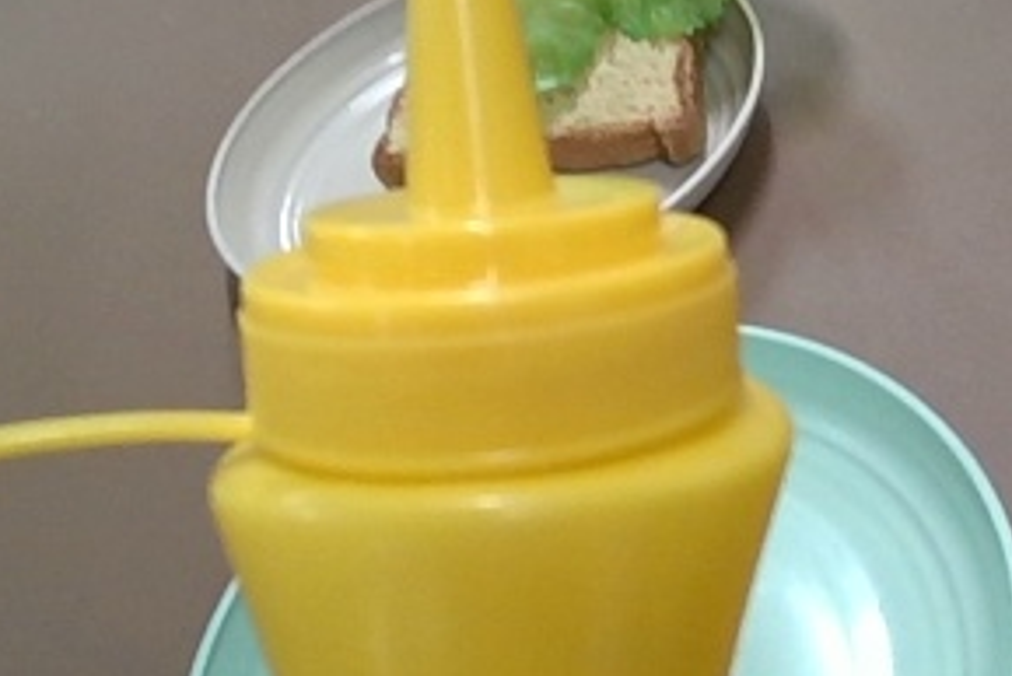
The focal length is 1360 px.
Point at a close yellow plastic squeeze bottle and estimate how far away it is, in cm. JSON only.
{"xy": [491, 499], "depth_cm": 8.5}
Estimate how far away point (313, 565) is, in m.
0.088
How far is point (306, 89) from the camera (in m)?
0.511
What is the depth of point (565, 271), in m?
0.088
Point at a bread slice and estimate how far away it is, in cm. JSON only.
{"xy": [639, 103], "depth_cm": 44.2}
